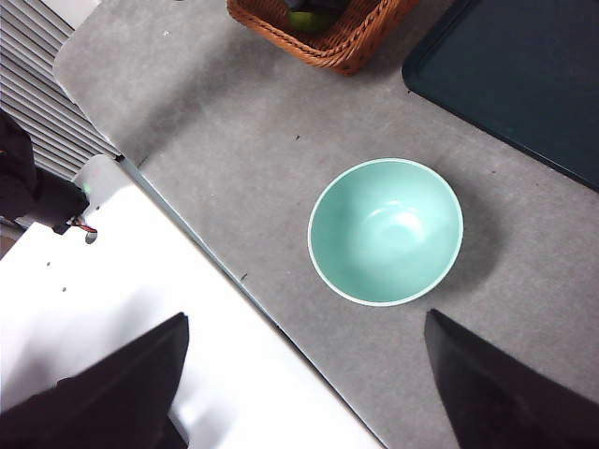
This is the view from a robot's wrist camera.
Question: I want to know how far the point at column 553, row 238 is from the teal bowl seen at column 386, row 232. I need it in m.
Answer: roughly 0.129 m

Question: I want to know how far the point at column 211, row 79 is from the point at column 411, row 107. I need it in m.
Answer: roughly 0.262 m

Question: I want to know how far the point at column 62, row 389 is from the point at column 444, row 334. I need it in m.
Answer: roughly 0.085 m

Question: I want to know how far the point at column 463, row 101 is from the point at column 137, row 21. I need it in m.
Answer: roughly 0.509 m

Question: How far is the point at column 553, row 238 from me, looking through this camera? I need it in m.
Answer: roughly 0.327 m

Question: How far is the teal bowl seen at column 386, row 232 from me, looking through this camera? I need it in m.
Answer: roughly 0.374 m

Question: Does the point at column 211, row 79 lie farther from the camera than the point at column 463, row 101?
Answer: yes

